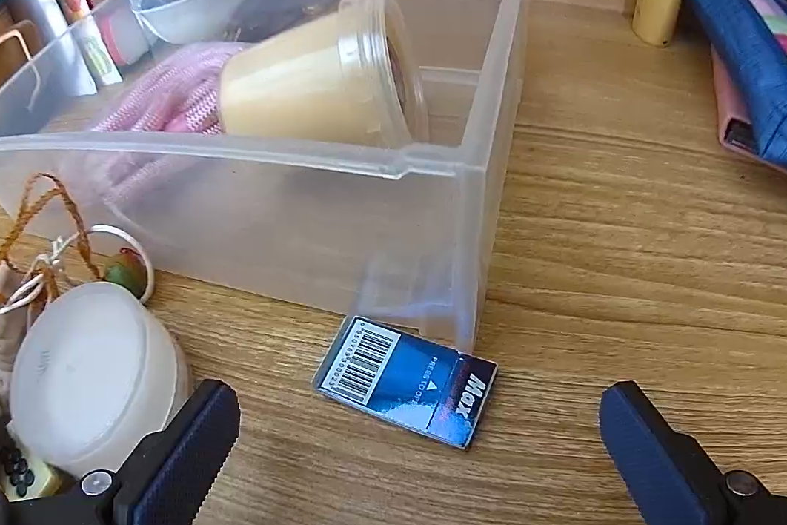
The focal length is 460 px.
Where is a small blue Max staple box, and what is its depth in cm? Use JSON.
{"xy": [422, 386], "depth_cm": 12.7}
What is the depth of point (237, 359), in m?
0.143
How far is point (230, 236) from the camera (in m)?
0.123
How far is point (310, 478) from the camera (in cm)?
11.9
